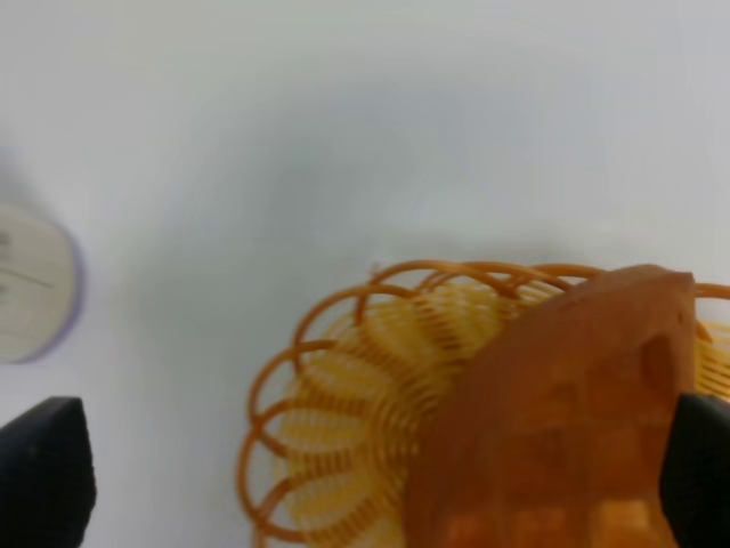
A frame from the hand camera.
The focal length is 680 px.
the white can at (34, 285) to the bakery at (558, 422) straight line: 217mm
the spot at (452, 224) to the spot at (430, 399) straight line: 69mm
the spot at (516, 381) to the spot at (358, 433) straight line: 78mm
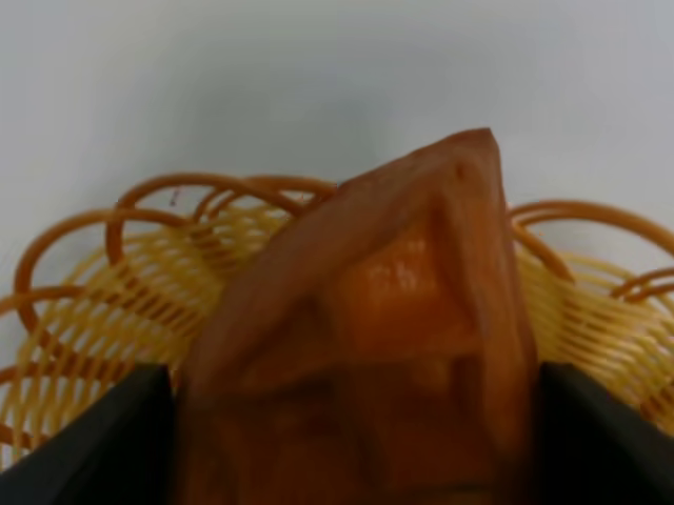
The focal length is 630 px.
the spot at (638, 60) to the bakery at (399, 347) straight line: 131mm
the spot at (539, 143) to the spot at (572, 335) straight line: 60mm
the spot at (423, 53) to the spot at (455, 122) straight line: 24mm
